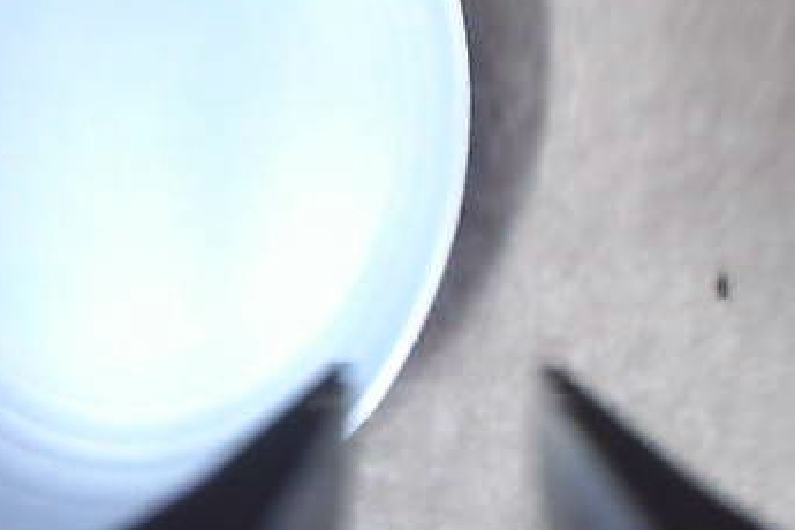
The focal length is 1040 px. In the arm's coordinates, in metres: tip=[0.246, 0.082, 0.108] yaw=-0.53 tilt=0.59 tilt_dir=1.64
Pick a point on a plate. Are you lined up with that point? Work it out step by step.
Plate: pixel (100, 70)
Going straight down, the gripper lands at: (612, 382)
Error right in the picture ≈ -0.127 m
Error up in the picture ≈ 0.072 m
Picture right, in the arm's axes = (cos(yaw), sin(yaw)) = (cos(-0.53), sin(-0.53)) = (0.863, -0.506)
Picture up, in the arm's axes = (-sin(yaw), cos(yaw)) = (0.506, 0.863)
Move = error right * picture right + error up * picture up = -0.127 * (0.863, -0.506) + 0.072 * (0.506, 0.863) = (-0.073, 0.126) m
Target = tip + move = (0.246, 0.082) + (-0.073, 0.126) = (0.173, 0.208) m
Distance to move = sqrt((-0.073)^2 + 0.126^2) = 0.146 m
Lined up (within 0.02 m)? 0.146 >= 0.02, so no
